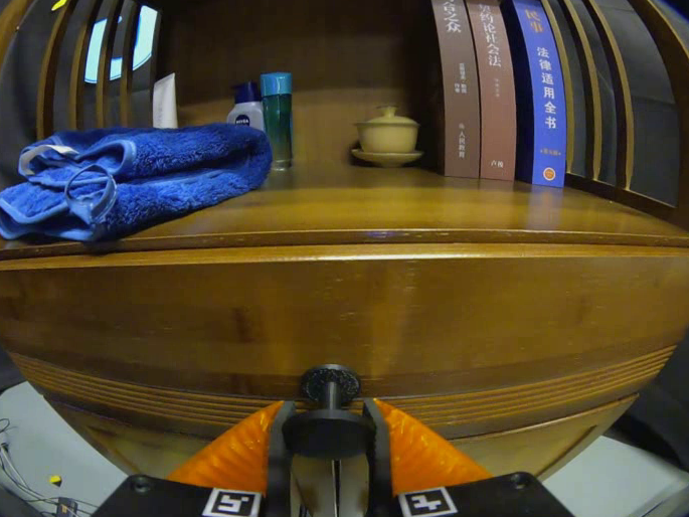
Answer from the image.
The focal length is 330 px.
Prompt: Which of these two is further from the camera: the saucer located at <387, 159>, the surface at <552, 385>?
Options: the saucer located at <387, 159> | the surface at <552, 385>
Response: the saucer located at <387, 159>

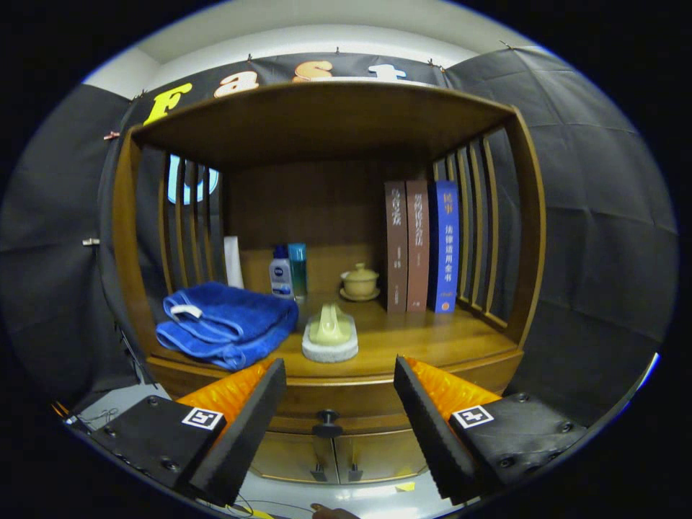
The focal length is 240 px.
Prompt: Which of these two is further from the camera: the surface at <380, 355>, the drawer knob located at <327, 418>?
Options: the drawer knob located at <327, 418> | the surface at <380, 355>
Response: the surface at <380, 355>

